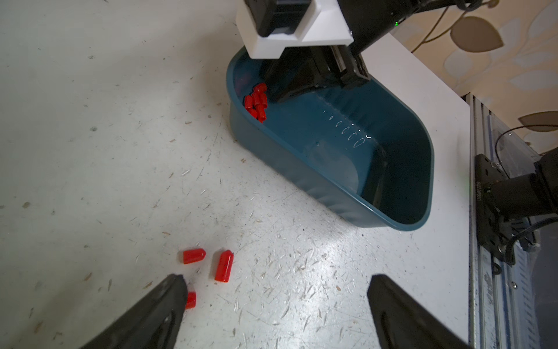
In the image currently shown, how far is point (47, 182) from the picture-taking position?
15.2 cm

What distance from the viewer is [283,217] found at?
0.695 ft

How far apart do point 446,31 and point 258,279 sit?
654 millimetres

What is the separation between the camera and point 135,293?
0.487ft

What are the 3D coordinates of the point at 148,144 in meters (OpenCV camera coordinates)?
(-0.126, -0.025, 0.188)

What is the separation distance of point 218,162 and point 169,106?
0.077 metres

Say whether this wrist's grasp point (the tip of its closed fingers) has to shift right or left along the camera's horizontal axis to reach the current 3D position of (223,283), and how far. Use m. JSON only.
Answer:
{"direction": "left", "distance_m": 0.048}

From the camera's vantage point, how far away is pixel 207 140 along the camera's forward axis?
211mm

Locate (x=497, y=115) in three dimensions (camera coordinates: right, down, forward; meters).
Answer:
(0.600, -0.147, 0.533)

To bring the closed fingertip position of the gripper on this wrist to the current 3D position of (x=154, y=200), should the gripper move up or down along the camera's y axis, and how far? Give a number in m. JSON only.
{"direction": "up", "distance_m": 0.027}

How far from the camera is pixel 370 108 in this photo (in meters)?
0.274

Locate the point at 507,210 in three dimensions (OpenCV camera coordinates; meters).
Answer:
(0.391, 0.061, 0.332)

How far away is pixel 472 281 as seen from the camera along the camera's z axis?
282mm

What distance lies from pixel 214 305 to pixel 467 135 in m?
0.573

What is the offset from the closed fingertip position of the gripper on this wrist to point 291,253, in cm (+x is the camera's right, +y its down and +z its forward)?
(1.3, 2.8, 10.6)

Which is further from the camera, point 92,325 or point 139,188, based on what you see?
point 139,188

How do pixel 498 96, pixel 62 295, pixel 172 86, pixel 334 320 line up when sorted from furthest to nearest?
pixel 498 96
pixel 172 86
pixel 334 320
pixel 62 295

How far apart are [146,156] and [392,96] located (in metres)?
0.292

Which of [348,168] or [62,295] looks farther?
[348,168]

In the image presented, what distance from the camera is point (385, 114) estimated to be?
0.271 metres

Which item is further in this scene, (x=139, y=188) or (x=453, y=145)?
(x=453, y=145)

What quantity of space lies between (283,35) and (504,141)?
0.644 meters

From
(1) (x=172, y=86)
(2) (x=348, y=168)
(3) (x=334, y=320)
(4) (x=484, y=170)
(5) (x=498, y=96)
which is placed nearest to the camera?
(3) (x=334, y=320)

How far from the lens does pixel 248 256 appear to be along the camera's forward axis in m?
0.186

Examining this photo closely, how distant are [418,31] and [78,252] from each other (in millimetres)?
725

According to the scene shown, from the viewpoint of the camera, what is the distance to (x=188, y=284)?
0.531 ft

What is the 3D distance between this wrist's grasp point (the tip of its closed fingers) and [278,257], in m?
0.104
